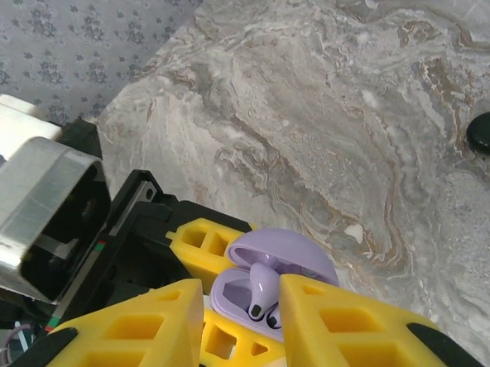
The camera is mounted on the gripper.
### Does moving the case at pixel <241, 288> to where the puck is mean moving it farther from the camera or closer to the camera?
farther

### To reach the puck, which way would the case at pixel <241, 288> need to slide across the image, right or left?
right

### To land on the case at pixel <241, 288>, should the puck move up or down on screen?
down

